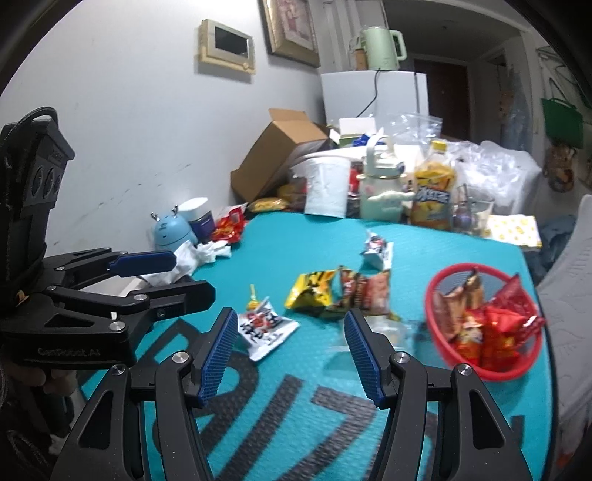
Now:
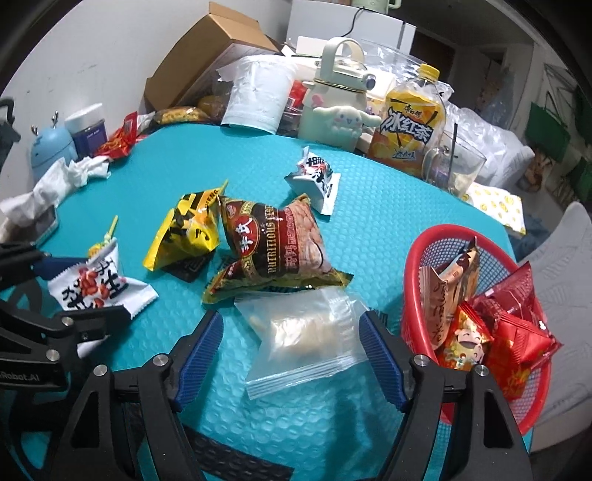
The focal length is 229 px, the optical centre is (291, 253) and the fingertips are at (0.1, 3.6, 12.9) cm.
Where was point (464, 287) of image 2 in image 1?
[470, 299]
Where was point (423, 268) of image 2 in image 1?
[435, 293]
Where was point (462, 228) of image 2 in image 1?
[467, 264]
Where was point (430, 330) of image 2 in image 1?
[447, 325]
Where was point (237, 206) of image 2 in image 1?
[347, 272]
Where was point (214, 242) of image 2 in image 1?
[328, 301]
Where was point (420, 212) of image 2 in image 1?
[447, 257]
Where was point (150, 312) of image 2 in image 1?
[296, 333]
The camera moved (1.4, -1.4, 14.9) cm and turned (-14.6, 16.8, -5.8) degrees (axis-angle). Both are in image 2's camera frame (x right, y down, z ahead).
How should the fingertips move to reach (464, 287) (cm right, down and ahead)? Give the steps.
Same point in image 1: (470, 299)
Lens distortion: too large to triangulate
Estimated depth ≈ 13.9 cm
Right of the camera ≈ 13.5 cm
Down from the camera ≈ 2.7 cm
From the fingertips = (right, down, depth) − fingertips = (13.5, 2.7, 13.9) − (0.1, 3.6, 12.9) = (13.4, -0.9, 1.0) cm
Between the fingers? no
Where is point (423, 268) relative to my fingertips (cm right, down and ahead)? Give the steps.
Same point in image 1: (435, 293)
Lens distortion: too large to triangulate
Estimated depth ≈ 12.2 cm
Right of the camera ≈ 8.0 cm
Down from the camera ≈ 0.9 cm
From the fingertips = (right, down, depth) − fingertips = (8.0, 0.9, 12.2) − (0.1, 3.6, 12.9) = (7.9, -2.7, -0.7) cm
Between the fingers? no
